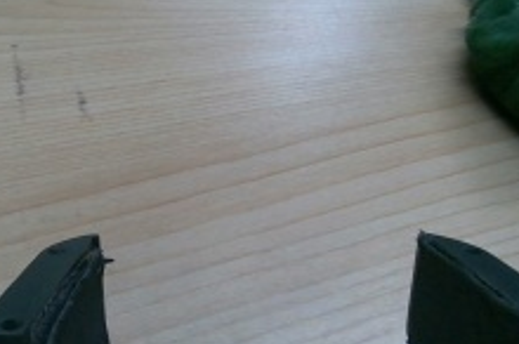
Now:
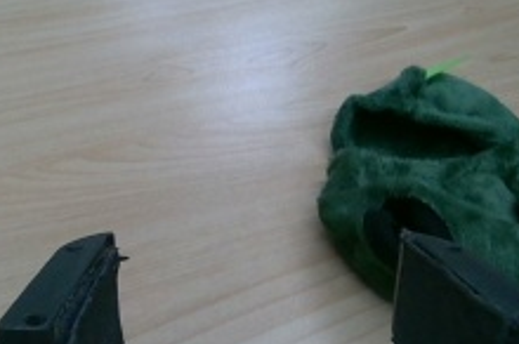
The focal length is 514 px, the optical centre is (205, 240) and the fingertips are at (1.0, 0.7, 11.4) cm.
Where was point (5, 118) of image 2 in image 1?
out of view
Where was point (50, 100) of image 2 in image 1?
out of view
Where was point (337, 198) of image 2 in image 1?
[492, 25]
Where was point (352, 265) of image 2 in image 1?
[502, 107]
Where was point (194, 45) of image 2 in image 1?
out of view
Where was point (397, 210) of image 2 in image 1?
out of view
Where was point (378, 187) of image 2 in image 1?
out of view
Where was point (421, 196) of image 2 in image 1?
out of view
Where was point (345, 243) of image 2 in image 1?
[502, 73]
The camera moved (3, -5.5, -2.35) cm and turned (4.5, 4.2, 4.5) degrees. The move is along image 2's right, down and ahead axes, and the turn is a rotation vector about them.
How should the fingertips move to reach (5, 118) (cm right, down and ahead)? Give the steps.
Match in image 1: out of view, so can't triangulate
Estimated depth ~ 27.6 cm
Right of the camera = (x - centre x) * depth / focal length = (5 - 205) * 27.6 / 514 = -10.7 cm
Down from the camera = (y - centre y) * depth / focal length = (118 - 240) * 27.6 / 514 = -6.6 cm
From the fingertips = (right, down, depth) - fingertips = (-10.7, -6.6, 27.6) - (1.0, 0.7, 11.4) = (-11.7, -7.3, 16.2) cm
If I closed now, would that point be between the fingertips? no
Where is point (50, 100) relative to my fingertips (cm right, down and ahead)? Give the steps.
Match in image 1: out of view, so can't triangulate
Estimated depth ~ 28.8 cm
Right of the camera = (x - centre x) * depth / focal length = (50 - 205) * 28.8 / 514 = -8.7 cm
Down from the camera = (y - centre y) * depth / focal length = (100 - 240) * 28.8 / 514 = -7.8 cm
From the fingertips = (right, down, depth) - fingertips = (-8.7, -7.8, 28.8) - (1.0, 0.7, 11.4) = (-9.7, -8.5, 17.4) cm
If I closed now, would that point be between the fingertips? no
